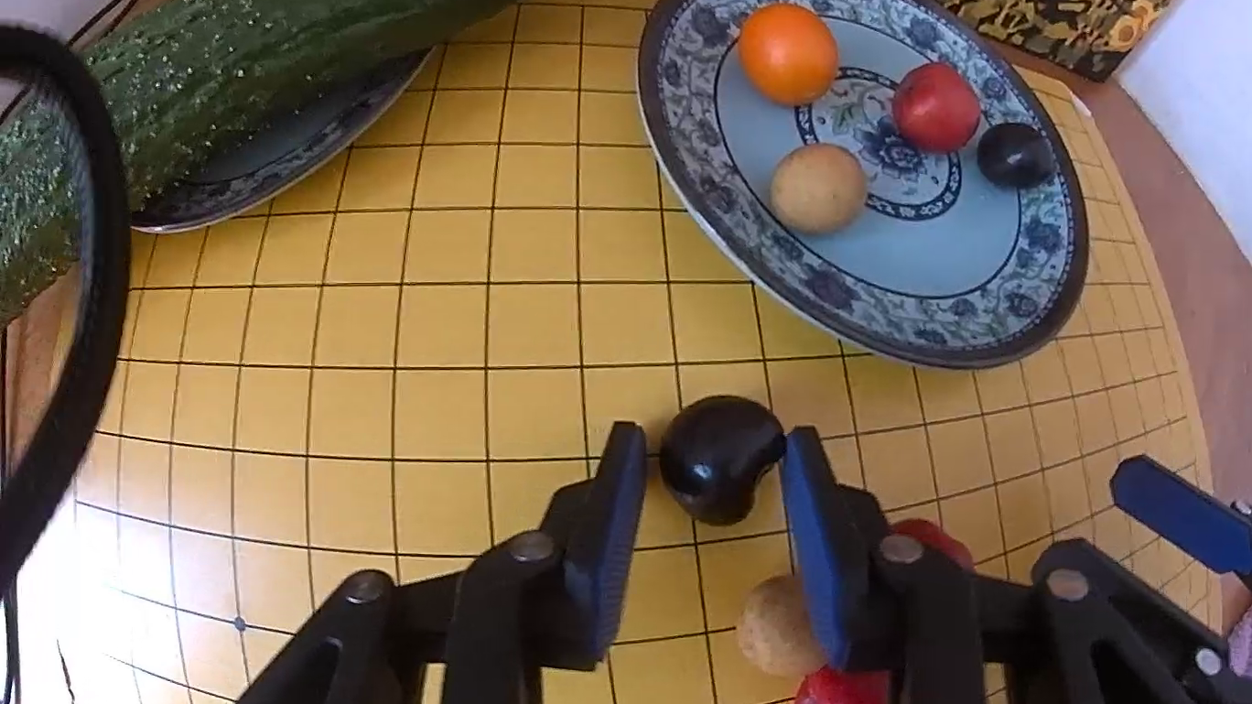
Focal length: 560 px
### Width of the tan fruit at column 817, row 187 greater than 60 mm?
No

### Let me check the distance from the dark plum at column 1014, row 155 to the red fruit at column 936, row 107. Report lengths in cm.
3.8 cm

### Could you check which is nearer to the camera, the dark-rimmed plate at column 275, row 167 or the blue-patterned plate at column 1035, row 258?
The dark-rimmed plate

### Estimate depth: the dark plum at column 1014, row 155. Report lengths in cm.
17.6 cm

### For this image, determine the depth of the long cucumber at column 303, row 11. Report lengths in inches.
3.8 in

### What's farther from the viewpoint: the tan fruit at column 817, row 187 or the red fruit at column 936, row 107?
The red fruit

